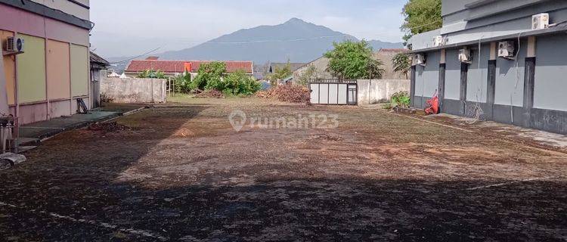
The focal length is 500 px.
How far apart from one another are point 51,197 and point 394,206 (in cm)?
455

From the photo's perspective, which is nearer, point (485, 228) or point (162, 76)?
point (485, 228)

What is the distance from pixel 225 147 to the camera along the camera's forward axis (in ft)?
39.4

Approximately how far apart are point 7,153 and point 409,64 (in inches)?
1489

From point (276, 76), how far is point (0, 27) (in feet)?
171

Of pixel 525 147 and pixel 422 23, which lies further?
pixel 422 23

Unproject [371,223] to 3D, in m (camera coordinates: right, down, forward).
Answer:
(0.99, 1.15, 5.65)

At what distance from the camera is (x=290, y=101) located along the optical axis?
38031 mm

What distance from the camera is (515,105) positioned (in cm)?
1794

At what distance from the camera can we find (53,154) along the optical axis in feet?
34.6

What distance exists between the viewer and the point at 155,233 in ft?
17.2

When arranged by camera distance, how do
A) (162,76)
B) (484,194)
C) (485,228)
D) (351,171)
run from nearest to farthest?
(485,228)
(484,194)
(351,171)
(162,76)

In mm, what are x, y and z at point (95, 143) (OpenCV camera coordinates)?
(-4658, 553, 12477)

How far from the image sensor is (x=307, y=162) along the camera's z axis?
32.1ft

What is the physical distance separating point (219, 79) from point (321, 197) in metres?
39.3

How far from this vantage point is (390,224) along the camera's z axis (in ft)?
18.3

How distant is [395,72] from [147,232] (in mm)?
45984

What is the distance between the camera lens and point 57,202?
6.53 meters

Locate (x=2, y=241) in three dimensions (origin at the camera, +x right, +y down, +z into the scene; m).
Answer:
(-2.76, 1.18, 4.94)

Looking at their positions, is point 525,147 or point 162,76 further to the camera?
point 162,76

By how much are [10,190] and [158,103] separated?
26.1 m

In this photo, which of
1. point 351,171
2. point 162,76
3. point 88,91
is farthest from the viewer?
point 162,76

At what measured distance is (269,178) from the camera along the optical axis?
821 centimetres
